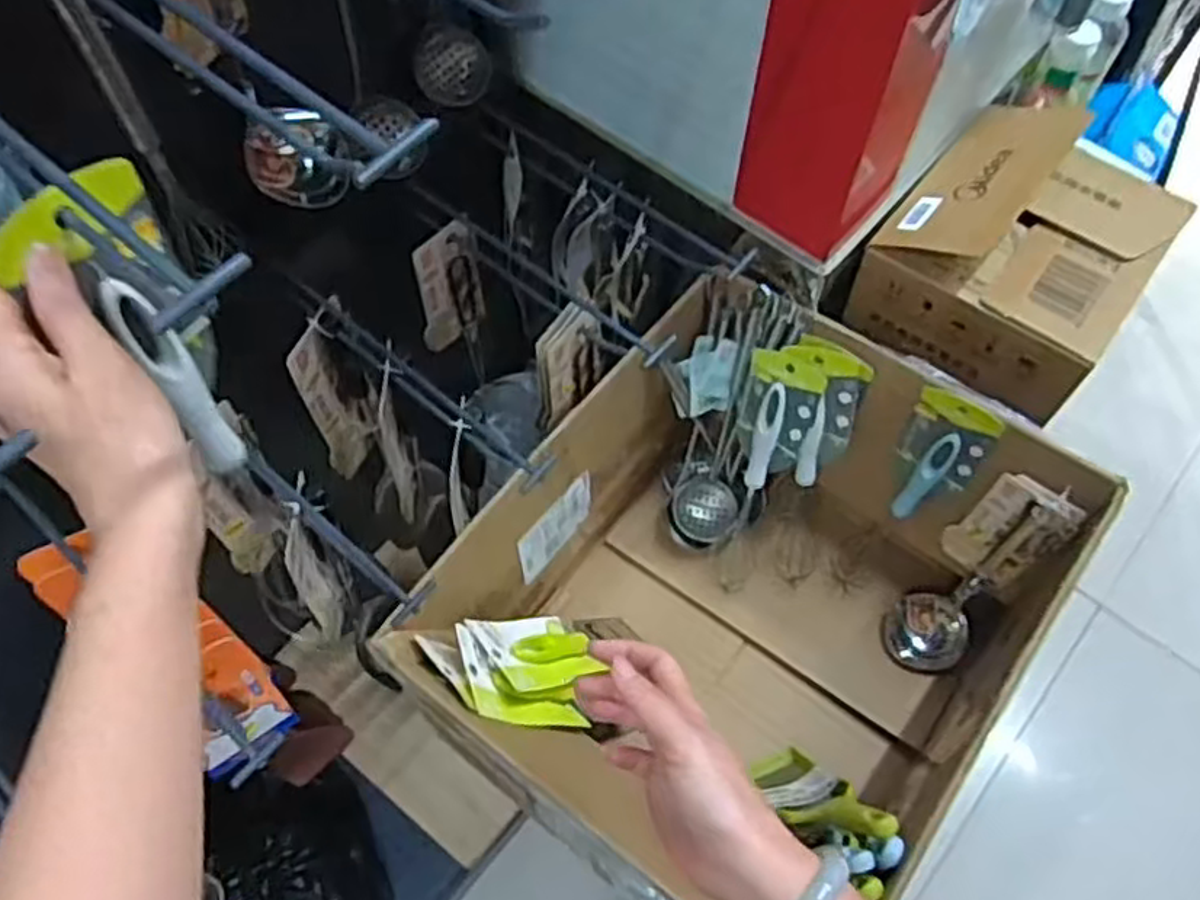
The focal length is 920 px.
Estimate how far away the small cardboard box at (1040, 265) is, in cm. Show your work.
Opposite edges: (1080, 107), (918, 360)
Real size ~ 27.8 cm
Size in pixels = sqrt((1080 - 918)**2 + (360 - 107)**2) = 300 px
Distance from the camera = focal length * real size / size in pixels = 920 * 27.8 / 300 = 85.3 cm
